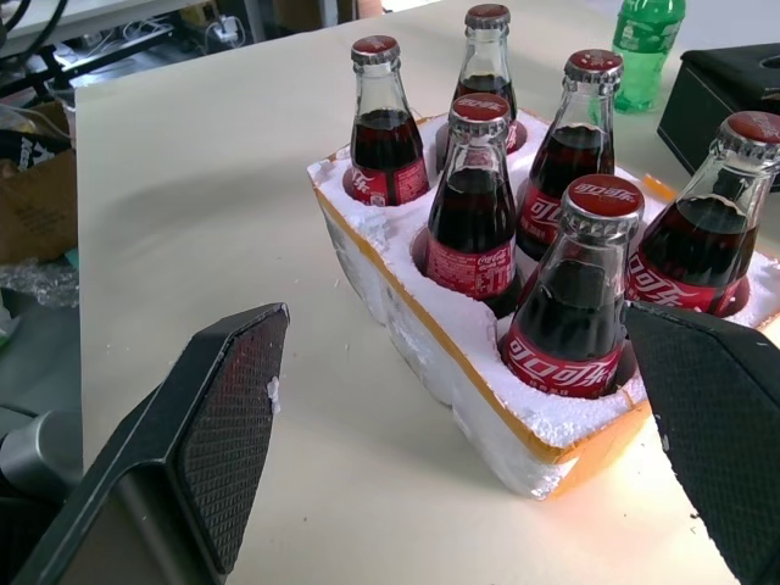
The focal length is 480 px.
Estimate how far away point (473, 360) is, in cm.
22.2
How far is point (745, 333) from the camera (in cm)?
7.4
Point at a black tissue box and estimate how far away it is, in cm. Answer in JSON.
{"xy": [733, 79], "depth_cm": 40.4}
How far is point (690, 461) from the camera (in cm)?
7.9
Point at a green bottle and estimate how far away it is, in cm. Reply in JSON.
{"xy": [648, 49], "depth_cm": 49.8}
